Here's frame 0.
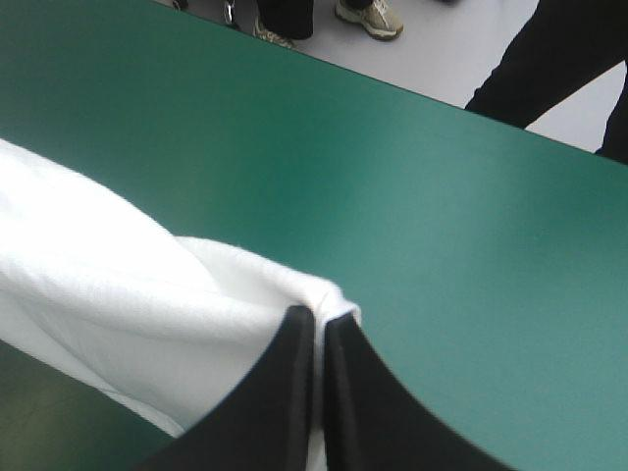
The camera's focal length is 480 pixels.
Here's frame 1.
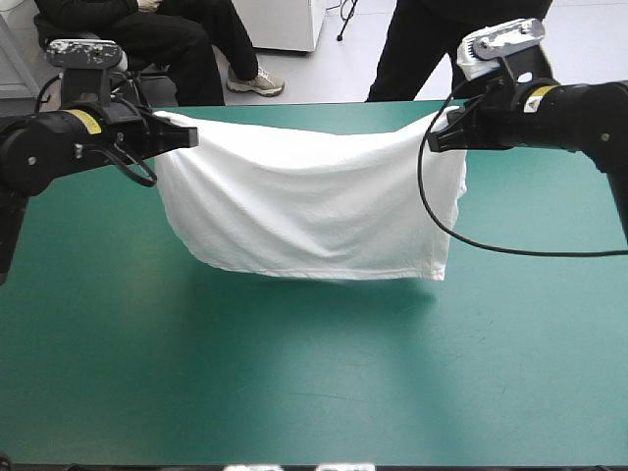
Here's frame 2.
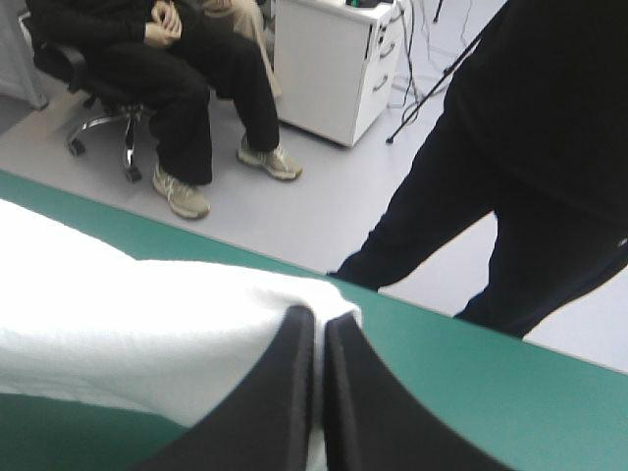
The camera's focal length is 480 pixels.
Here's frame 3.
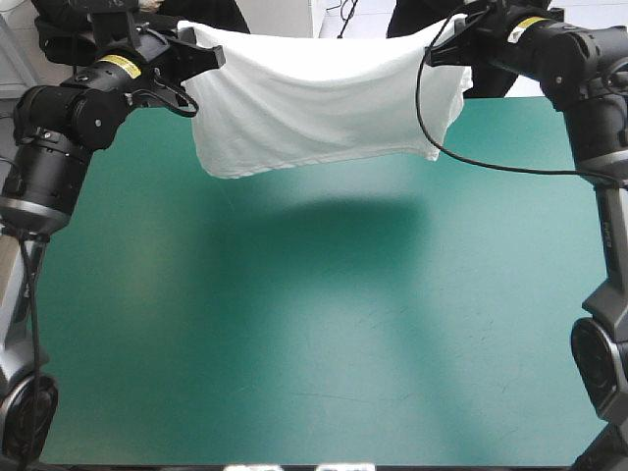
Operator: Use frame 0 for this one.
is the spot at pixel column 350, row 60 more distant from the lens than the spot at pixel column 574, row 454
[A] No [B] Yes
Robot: [B] Yes
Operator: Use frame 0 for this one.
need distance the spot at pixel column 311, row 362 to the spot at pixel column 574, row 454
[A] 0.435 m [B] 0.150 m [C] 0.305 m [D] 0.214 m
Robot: [A] 0.435 m
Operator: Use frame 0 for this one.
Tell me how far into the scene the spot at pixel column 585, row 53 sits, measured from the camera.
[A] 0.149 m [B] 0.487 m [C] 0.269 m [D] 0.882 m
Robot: [D] 0.882 m
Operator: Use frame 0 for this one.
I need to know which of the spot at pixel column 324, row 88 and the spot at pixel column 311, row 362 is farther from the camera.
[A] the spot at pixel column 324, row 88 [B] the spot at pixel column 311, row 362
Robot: [A] the spot at pixel column 324, row 88
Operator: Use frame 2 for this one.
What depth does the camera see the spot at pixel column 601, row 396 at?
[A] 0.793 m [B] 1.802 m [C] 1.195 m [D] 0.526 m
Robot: [D] 0.526 m
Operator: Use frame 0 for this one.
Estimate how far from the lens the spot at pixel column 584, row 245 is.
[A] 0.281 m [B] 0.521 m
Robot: [B] 0.521 m
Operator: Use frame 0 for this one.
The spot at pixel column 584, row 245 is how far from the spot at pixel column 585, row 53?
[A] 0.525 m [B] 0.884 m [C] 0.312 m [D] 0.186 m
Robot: [A] 0.525 m
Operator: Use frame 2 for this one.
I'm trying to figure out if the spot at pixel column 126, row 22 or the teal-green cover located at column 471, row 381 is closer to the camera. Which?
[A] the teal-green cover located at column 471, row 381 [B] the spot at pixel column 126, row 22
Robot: [A] the teal-green cover located at column 471, row 381
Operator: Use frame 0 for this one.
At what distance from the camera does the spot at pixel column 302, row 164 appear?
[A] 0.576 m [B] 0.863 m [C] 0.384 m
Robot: [A] 0.576 m
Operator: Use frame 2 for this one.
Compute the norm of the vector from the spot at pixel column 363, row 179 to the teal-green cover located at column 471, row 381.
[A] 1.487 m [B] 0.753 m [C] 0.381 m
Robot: [A] 1.487 m
